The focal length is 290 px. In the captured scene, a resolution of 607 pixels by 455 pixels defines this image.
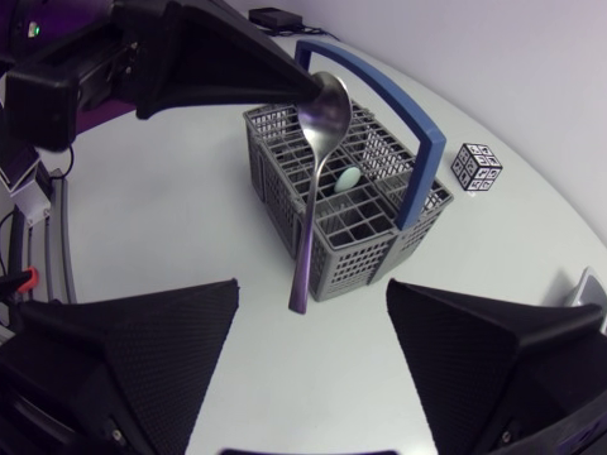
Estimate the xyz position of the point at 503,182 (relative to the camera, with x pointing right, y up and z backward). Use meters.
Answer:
(0.396, 0.085, -0.464)

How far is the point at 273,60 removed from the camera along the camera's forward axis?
105 millimetres

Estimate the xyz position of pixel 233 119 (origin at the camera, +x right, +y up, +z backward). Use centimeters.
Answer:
(-13.6, 20.6, -51.4)

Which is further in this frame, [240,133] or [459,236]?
[240,133]

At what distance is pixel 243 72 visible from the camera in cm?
11.3

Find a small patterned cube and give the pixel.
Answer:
(477, 164)

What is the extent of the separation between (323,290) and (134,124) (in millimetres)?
514

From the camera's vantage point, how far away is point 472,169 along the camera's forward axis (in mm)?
411

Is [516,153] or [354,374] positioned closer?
[354,374]

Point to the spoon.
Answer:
[312, 201]

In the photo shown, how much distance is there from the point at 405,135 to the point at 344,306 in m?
0.368

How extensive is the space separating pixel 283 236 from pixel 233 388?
0.608ft

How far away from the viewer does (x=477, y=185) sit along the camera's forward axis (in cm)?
42.8

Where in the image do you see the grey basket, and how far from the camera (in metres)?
[353,216], 0.248 metres

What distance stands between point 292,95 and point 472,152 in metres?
0.410

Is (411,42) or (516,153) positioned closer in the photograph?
(516,153)

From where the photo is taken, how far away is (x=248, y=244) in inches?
14.03

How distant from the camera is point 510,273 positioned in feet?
1.133

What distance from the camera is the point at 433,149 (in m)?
0.172

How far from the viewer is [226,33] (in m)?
0.088
